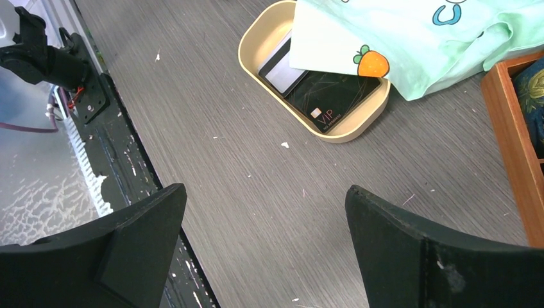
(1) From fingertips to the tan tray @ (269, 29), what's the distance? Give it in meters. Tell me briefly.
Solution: The gap between the jaw tips and the tan tray @ (269, 29) is about 0.285 meters.
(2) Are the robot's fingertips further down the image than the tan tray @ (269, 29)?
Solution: Yes.
